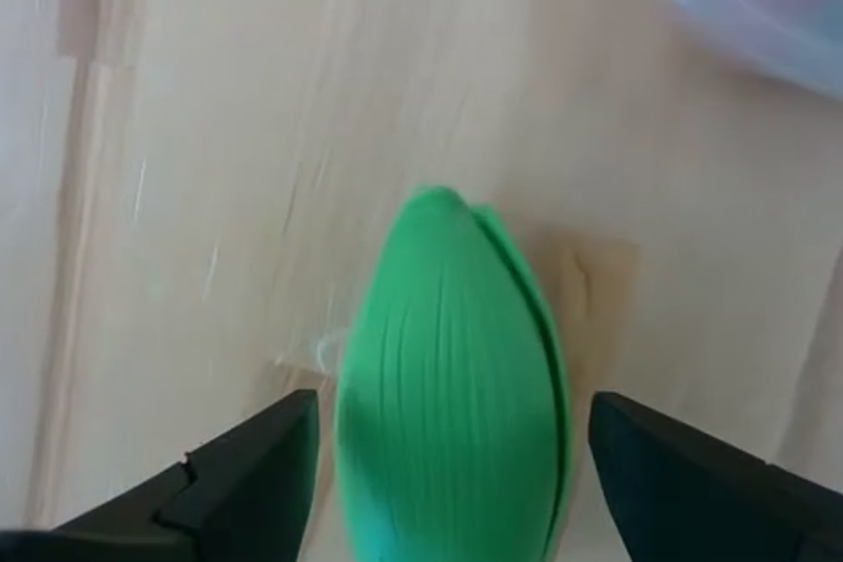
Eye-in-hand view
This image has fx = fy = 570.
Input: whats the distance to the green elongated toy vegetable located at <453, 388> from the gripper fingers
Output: It measures 5 mm.
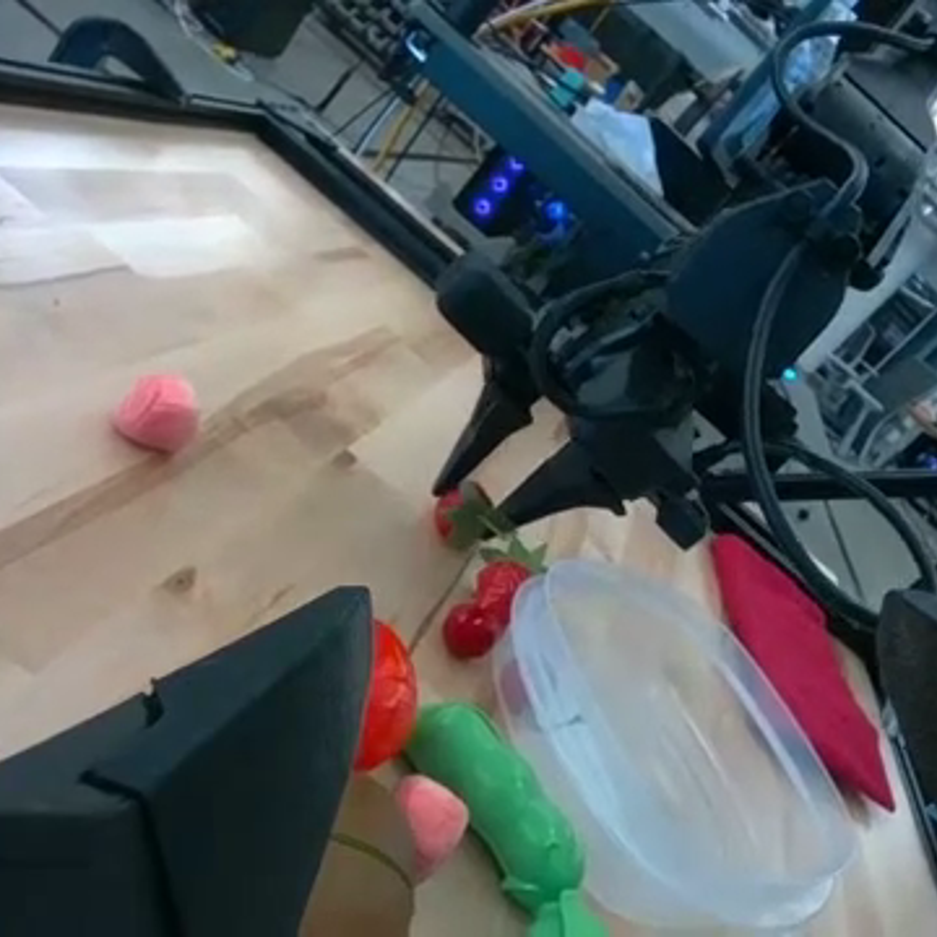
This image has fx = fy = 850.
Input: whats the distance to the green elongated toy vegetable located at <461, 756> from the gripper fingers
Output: It measures 236 mm.
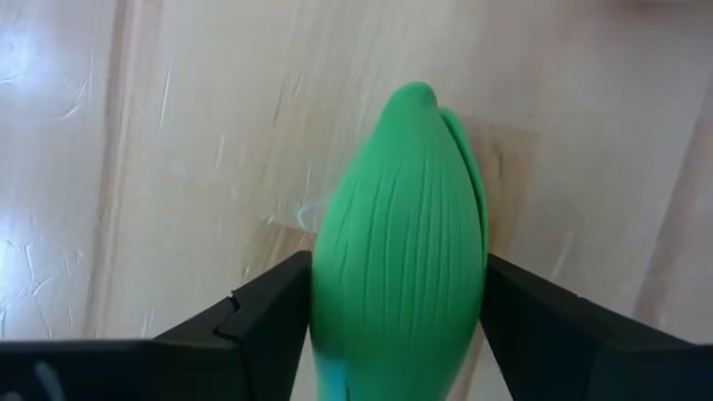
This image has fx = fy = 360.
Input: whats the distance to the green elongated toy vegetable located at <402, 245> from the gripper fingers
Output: It measures 25 mm.
